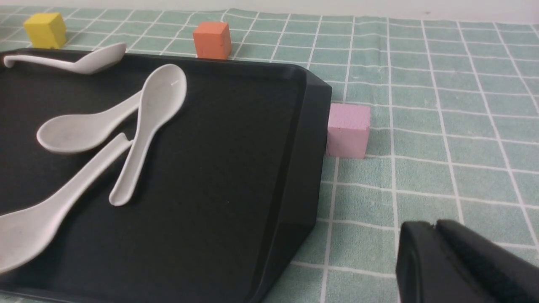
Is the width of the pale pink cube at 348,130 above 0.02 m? Yes
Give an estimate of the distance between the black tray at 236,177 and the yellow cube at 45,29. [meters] 0.352
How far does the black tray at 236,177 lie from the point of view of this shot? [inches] 12.6
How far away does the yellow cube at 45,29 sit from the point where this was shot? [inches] 19.1
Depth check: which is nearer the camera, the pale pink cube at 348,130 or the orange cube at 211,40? pale pink cube
